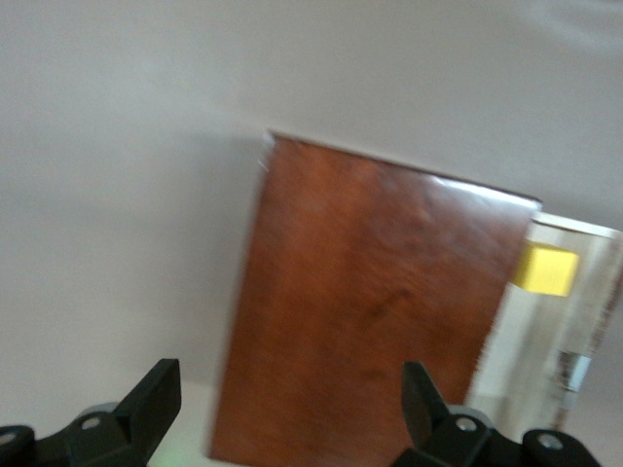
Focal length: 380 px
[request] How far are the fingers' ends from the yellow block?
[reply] 35.6 cm.
